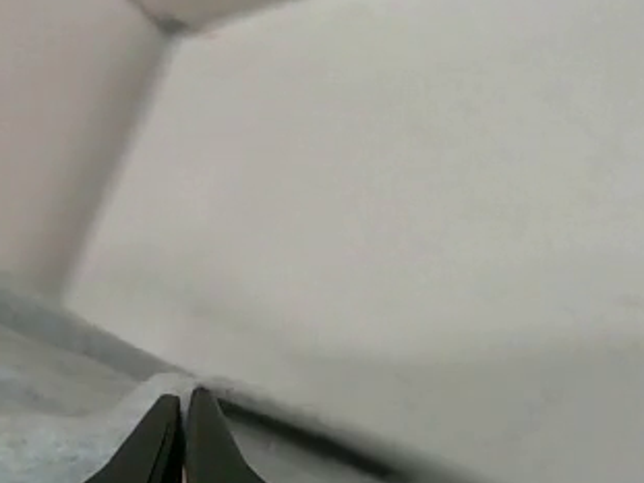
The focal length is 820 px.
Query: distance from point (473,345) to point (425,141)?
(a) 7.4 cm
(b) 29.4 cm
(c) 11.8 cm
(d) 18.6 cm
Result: d
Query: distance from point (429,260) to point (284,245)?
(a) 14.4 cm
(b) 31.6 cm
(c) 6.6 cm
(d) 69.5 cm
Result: a
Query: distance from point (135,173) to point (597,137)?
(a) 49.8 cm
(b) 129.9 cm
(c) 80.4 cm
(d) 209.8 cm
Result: a
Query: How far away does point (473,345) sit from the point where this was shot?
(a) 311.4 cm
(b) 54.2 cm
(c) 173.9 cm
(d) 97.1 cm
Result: b
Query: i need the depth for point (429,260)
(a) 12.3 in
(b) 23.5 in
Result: b
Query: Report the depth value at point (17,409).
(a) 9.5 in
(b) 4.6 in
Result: a
